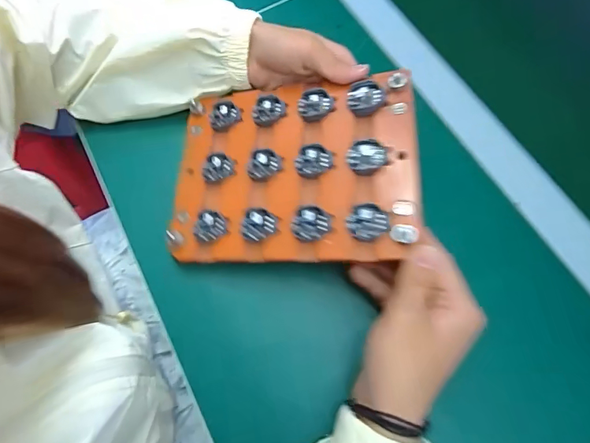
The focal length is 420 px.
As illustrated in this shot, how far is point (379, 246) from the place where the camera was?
291 mm

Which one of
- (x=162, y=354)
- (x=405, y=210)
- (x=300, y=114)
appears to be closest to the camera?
(x=405, y=210)

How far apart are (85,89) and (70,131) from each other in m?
0.451

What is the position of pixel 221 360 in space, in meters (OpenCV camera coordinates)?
(-0.056, 0.103, 0.322)

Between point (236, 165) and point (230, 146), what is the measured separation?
2.0 centimetres

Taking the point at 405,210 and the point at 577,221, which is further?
the point at 577,221

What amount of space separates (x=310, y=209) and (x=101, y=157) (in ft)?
0.677

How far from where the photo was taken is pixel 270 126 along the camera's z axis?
347 mm

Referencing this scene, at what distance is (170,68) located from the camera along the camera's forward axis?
0.345m

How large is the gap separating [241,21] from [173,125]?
0.111 meters

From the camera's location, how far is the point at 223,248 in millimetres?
321

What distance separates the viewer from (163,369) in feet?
1.381

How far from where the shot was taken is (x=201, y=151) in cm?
35.9

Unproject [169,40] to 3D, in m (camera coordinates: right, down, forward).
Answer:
(-0.102, -0.146, 0.324)

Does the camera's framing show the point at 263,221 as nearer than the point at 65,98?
Yes

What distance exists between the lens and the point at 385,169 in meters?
0.307

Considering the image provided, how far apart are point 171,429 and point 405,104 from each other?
1.106ft

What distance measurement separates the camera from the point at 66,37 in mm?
326

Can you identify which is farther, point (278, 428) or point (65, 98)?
point (65, 98)

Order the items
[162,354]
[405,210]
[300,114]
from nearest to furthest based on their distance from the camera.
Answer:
[405,210] → [300,114] → [162,354]

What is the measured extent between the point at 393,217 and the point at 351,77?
12.0cm

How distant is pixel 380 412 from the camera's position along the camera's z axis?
248 mm

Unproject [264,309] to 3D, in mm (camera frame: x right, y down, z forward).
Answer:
(-25, 68, 339)
